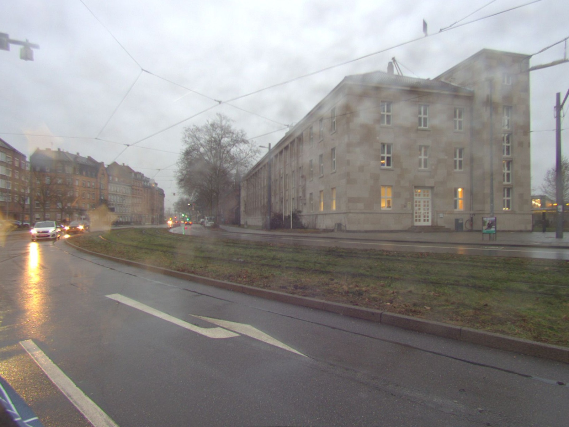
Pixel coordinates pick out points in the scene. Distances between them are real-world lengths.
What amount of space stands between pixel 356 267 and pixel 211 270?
3930 millimetres

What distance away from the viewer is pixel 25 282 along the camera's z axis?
8.45m

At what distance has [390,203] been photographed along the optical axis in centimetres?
3354

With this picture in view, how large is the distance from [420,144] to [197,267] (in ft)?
86.4

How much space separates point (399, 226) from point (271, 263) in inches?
841

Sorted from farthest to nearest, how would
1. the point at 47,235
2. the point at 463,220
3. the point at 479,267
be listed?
the point at 463,220
the point at 47,235
the point at 479,267

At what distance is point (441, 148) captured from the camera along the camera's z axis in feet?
103

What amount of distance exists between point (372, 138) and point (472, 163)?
9927 millimetres

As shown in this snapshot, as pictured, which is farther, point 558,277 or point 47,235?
point 47,235

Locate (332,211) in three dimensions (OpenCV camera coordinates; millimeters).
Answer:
(4332, -150, 31845)

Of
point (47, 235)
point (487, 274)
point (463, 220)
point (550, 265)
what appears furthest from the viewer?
point (463, 220)

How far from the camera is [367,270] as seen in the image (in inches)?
374

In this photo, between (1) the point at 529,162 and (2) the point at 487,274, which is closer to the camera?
(2) the point at 487,274

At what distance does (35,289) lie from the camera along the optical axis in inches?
295

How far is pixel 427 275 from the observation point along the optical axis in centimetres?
841

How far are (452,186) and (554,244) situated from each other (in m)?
16.4

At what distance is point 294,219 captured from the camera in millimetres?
37317

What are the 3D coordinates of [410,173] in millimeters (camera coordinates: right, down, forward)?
(10877, -3316, 30498)

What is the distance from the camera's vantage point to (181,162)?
58837mm

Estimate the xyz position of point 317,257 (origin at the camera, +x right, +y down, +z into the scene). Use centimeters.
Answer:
(120, 157, 1302)

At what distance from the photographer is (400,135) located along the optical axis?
30.4 m

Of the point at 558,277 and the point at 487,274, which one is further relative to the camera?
the point at 487,274

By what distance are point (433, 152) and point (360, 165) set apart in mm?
7050
